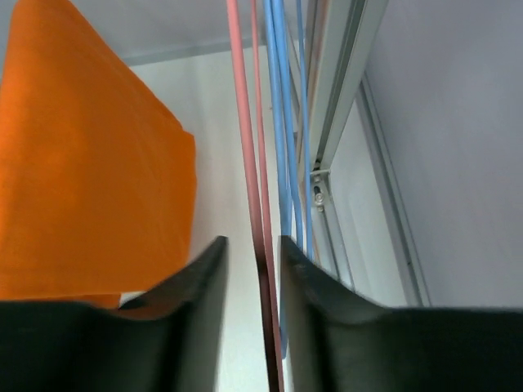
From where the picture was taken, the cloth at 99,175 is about 28 cm away.
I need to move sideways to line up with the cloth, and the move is 14 cm to the left.
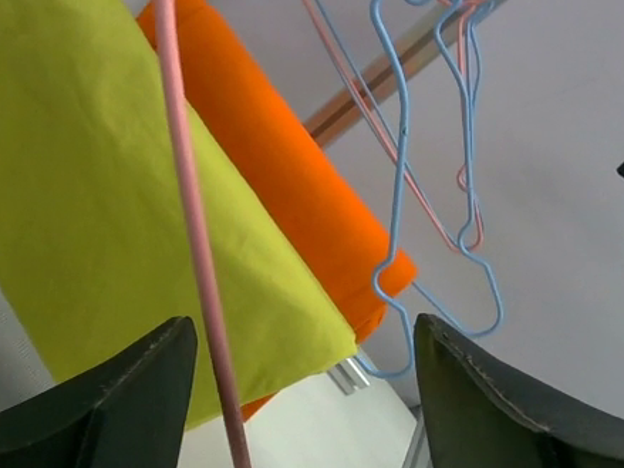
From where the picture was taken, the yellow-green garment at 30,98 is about 29 cm away.
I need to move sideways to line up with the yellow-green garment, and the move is 14 cm to the left.
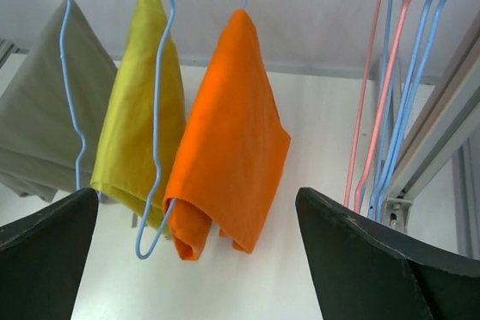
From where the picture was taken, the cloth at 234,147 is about 39 cm away.
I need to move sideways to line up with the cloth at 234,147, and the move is 4 cm to the right.
